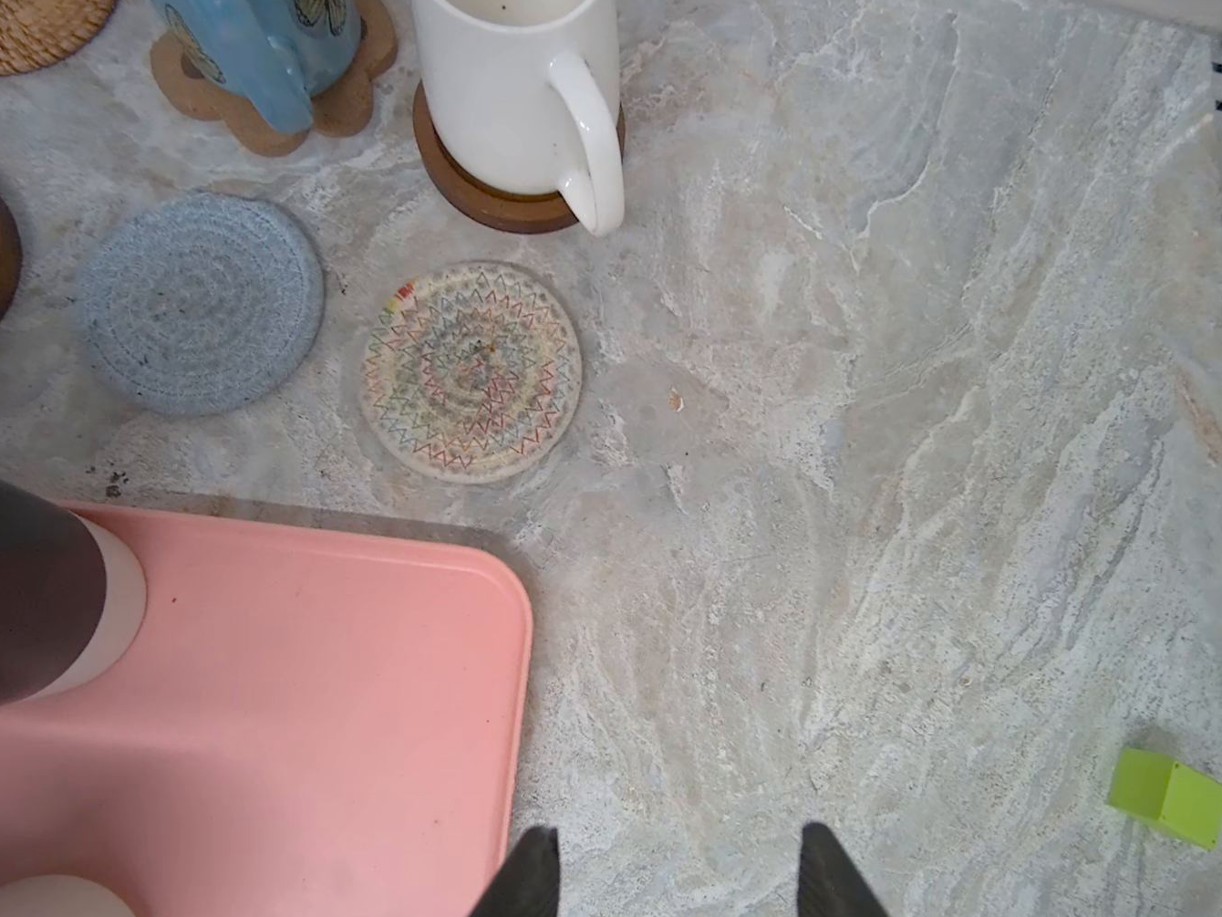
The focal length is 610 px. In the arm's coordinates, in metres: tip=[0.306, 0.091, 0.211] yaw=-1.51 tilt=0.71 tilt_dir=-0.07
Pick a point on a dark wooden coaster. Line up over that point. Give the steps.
Dark wooden coaster: pixel (498, 209)
Where the gripper would land: (608, 734)
Error right in the picture: about -0.061 m
Error up in the picture: about 0.242 m
Picture right, in the arm's axes = (cos(yaw), sin(yaw)) = (cos(-1.51), sin(-1.51)) = (0.061, -0.998)
Picture up, in the arm's axes = (-sin(yaw), cos(yaw)) = (0.998, 0.061)
Move = error right * picture right + error up * picture up = -0.061 * (0.061, -0.998) + 0.242 * (0.998, 0.061) = (0.238, 0.076) m
Target = tip + move = (0.306, 0.091) + (0.238, 0.076) = (0.544, 0.167) m
Distance to move = sqrt(0.238^2 + 0.076^2) = 0.250 m
Already lined up (within 0.02 m)? 0.250 >= 0.02, so no
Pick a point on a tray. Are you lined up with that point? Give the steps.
Tray: pixel (273, 779)
Where the gripper would land: (608, 734)
Error right in the picture: about -0.144 m
Error up in the picture: about -0.013 m
Picture right, in the arm's axes = (cos(yaw), sin(yaw)) = (cos(-1.51), sin(-1.51)) = (0.061, -0.998)
Picture up, in the arm's axes = (-sin(yaw), cos(yaw)) = (0.998, 0.061)
Move = error right * picture right + error up * picture up = -0.144 * (0.061, -0.998) + (-0.013) * (0.998, 0.061) = (-0.022, 0.143) m
Target = tip + move = (0.306, 0.091) + (-0.022, 0.143) = (0.284, 0.234) m
Distance to move = sqrt((-0.022)^2 + 0.143^2) = 0.145 m
Lined up (within 0.02 m)? 0.145 >= 0.02, so no
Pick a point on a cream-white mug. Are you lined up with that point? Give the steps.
Cream-white mug: pixel (553, 144)
Where the gripper would land: (608, 734)
Error right in the picture: about -0.032 m
Error up in the picture: about 0.249 m
Picture right, in the arm's axes = (cos(yaw), sin(yaw)) = (cos(-1.51), sin(-1.51)) = (0.061, -0.998)
Picture up, in the arm's axes = (-sin(yaw), cos(yaw)) = (0.998, 0.061)
Move = error right * picture right + error up * picture up = -0.032 * (0.061, -0.998) + 0.249 * (0.998, 0.061) = (0.247, 0.047) m
Target = tip + move = (0.306, 0.091) + (0.247, 0.047) = (0.553, 0.138) m
Distance to move = sqrt(0.247^2 + 0.047^2) = 0.251 m
Lined up (within 0.02 m)? 0.251 >= 0.02, so no
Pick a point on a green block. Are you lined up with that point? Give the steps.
Green block: pixel (1161, 791)
Where the gripper would land: (608, 734)
Error right in the picture: about 0.259 m
Error up in the picture: about -0.026 m
Picture right, in the arm's axes = (cos(yaw), sin(yaw)) = (cos(-1.51), sin(-1.51)) = (0.061, -0.998)
Picture up, in the arm's axes = (-sin(yaw), cos(yaw)) = (0.998, 0.061)
Move = error right * picture right + error up * picture up = 0.259 * (0.061, -0.998) + (-0.026) * (0.998, 0.061) = (-0.010, -0.260) m
Target = tip + move = (0.306, 0.091) + (-0.010, -0.260) = (0.296, -0.169) m
Distance to move = sqrt((-0.010)^2 + (-0.260)^2) = 0.260 m
Lined up (within 0.02 m)? 0.260 >= 0.02, so no
